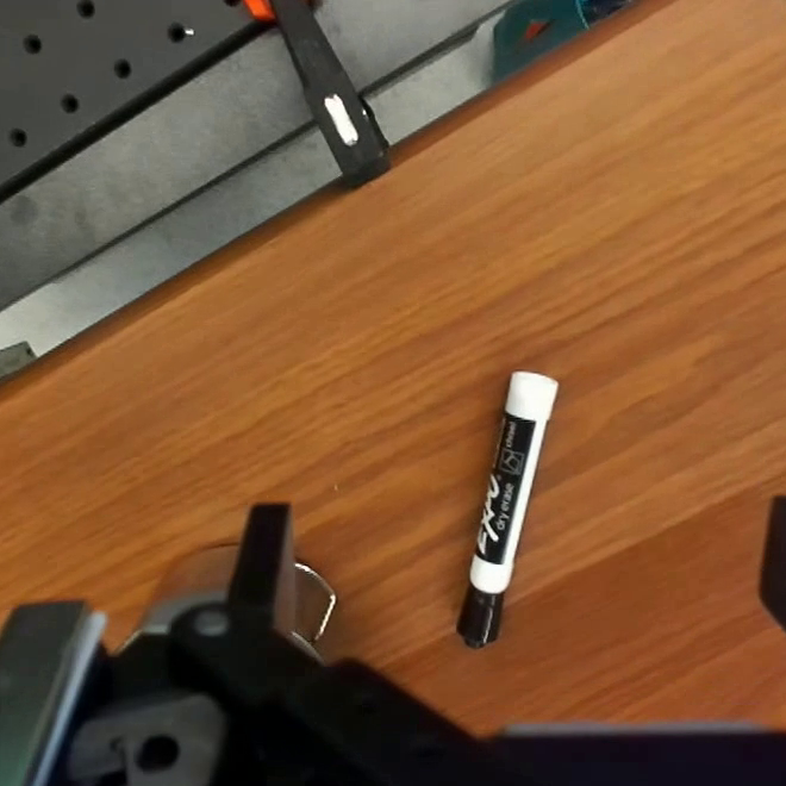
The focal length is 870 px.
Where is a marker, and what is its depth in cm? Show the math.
Location: (507, 490)
Endpoints: (469, 646), (536, 373)
Apparent span = √((536 − 469)² + (646 − 373)²) = 281 px
Physical span ≈ 12.4 cm
Depth = focal length × physical span ÷ apparent span = 870 × 12.4 ÷ 281 = 38.4 cm
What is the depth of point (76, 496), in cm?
38.2
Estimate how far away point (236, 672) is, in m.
0.104
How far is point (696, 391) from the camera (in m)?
0.360
